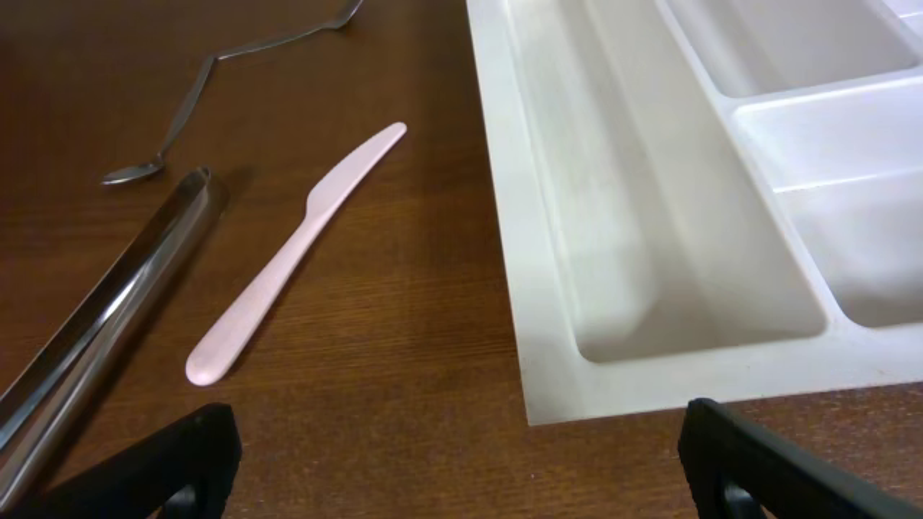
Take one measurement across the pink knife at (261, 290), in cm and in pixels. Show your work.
Physical size ≈ 16.4 cm
Edges: (193, 383), (379, 133)
Size in pixels = √((379 − 193)² + (383 − 133)²) = 312 px
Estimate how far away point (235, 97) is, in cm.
32.5
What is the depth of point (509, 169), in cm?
18.6
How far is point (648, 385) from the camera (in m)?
0.144
